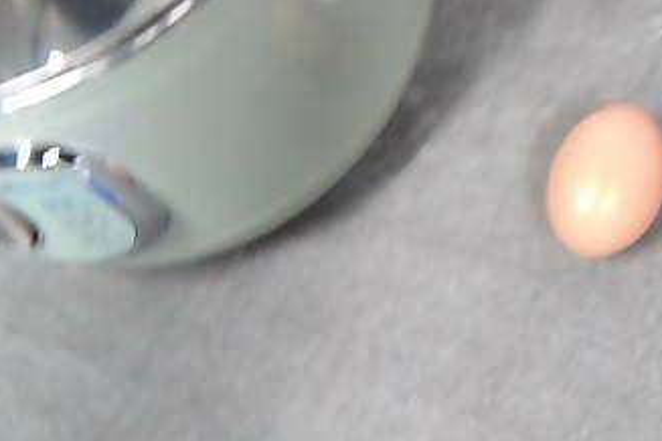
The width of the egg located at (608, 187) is 43 mm.
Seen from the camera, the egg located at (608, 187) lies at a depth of 332 mm.
